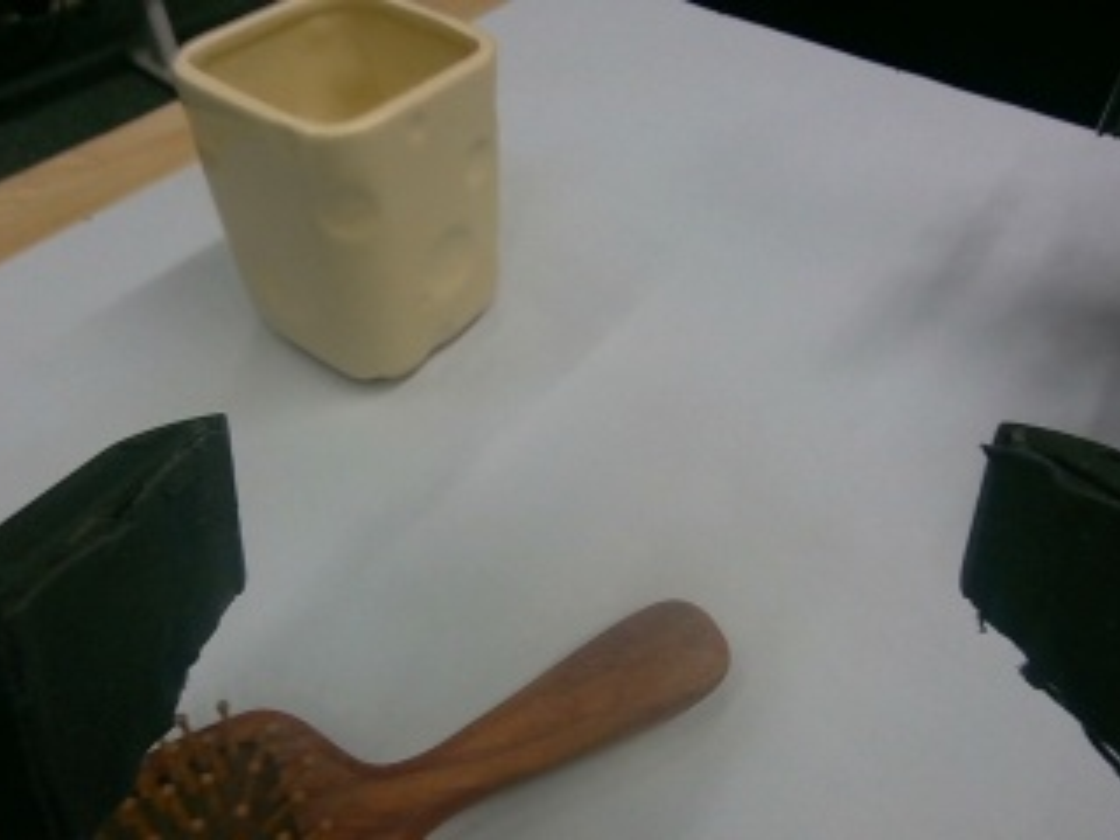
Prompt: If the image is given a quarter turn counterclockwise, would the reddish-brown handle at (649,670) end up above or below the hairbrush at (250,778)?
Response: above

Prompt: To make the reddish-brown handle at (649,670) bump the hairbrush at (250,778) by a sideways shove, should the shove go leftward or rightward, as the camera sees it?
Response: leftward

